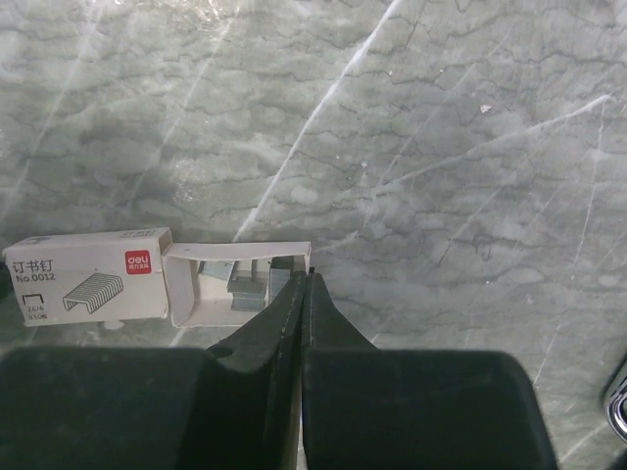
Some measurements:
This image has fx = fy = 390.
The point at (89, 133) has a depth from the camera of 5.3 inches.
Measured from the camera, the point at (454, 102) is 5.4 inches away.
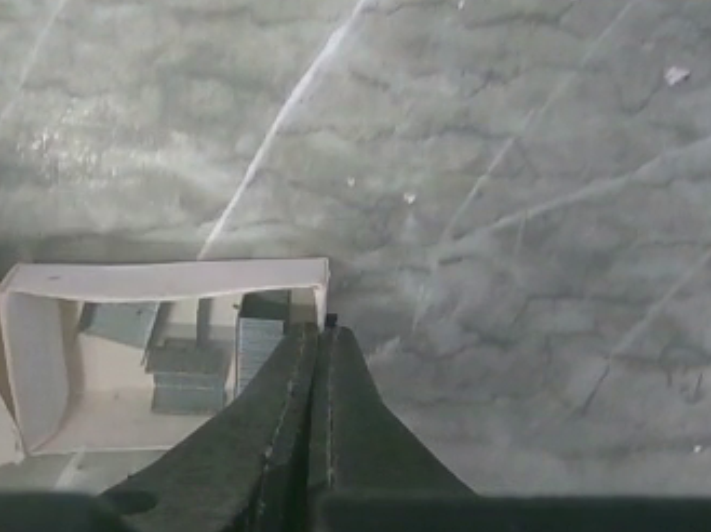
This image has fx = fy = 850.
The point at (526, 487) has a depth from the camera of 6.6 inches.
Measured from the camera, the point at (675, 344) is 6.2 inches away.
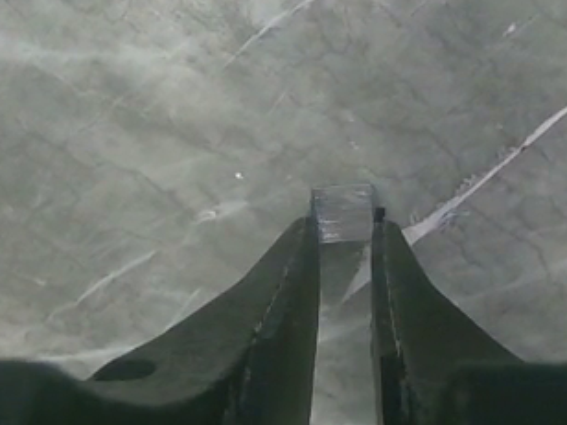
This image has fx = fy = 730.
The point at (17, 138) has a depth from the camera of 6.1 inches.
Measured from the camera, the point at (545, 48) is 5.1 inches away.
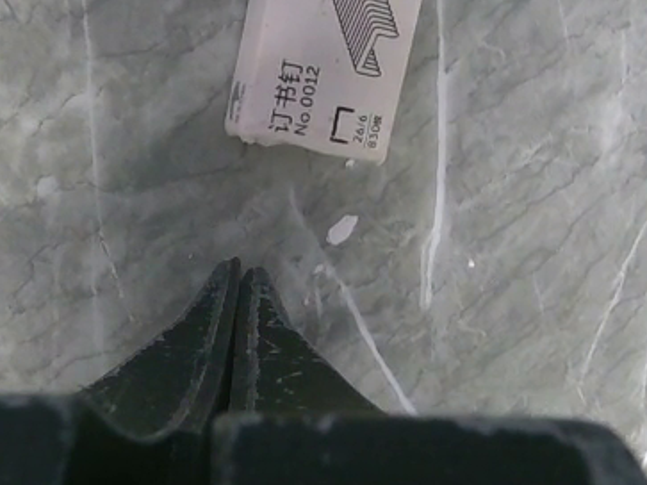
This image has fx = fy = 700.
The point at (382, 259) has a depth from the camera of 6.6 inches.
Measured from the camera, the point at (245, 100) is 4.9 inches away.
